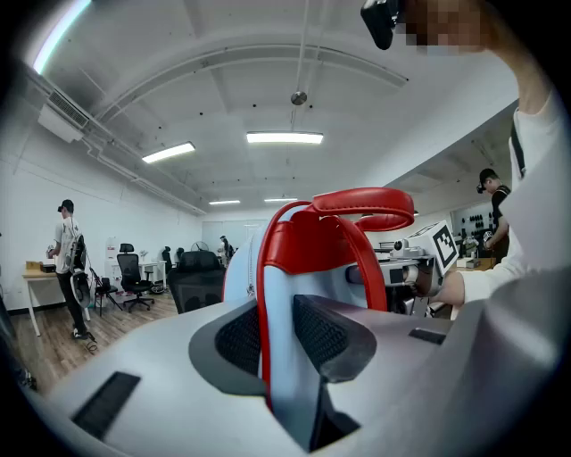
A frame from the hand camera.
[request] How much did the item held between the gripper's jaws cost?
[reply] I can't tell its price from the photo.
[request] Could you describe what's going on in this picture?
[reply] A gripper's dark, textured jaws are around a light blue item with red trim and a red handle, in a white-walled workspace with a wooden-looking floor. People in dark caps stand at tables on the left and right, and office chairs and desks fill the background. At the right edge, someone in a white sleeve is close to the camera, near a black-and-white marker.
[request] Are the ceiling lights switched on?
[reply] Yes, the ceiling lights are glowing.
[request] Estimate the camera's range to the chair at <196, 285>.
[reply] Approximately 99 cm
